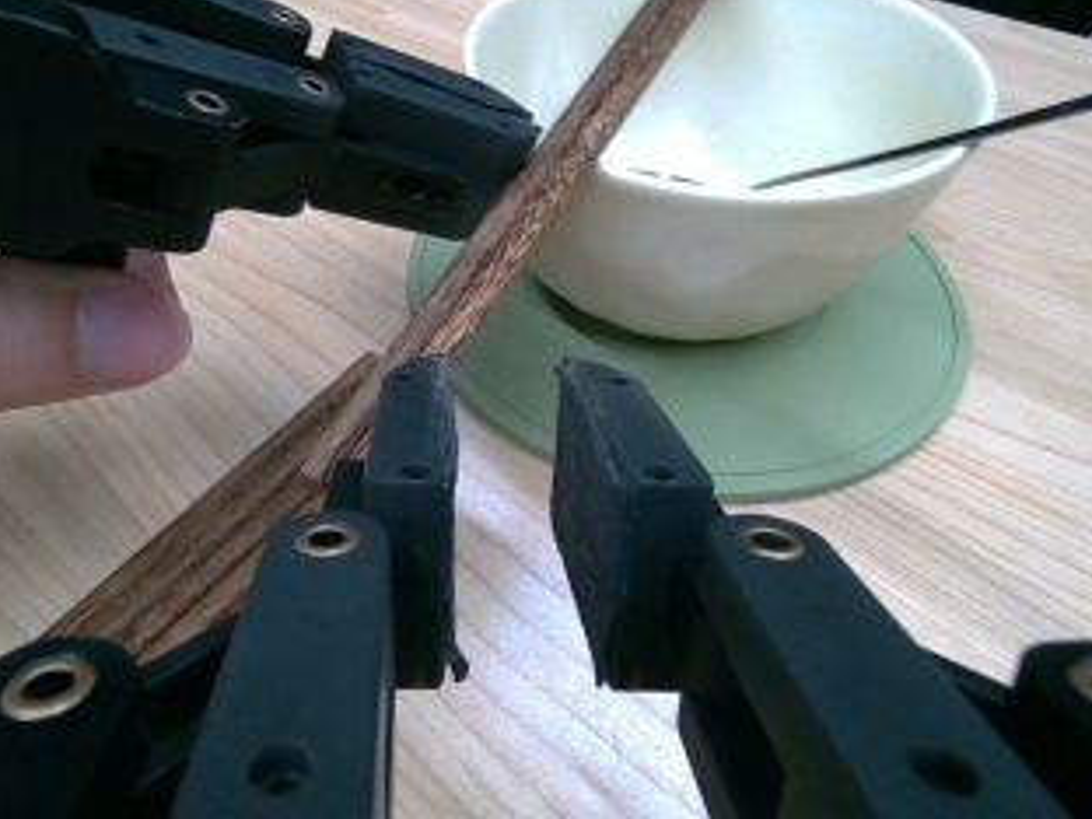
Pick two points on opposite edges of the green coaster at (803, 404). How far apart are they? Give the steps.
Physical span ~ 13.5 cm
Opposite edges: (468, 404), (966, 355)
Apparent span = sqrt((966 - 468)**2 + (404 - 355)**2) = 500 px
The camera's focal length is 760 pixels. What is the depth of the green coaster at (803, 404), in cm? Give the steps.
Distance = focal length * physical span / apparent span = 760 * 13.5 / 500 = 20.5 cm
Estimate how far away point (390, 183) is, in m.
0.13
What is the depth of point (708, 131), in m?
0.24
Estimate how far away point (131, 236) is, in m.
0.10
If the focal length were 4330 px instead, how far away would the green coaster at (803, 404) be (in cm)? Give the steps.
Distance = focal length * physical span / apparent span = 4330 * 13.5 / 500 = 116.9 cm
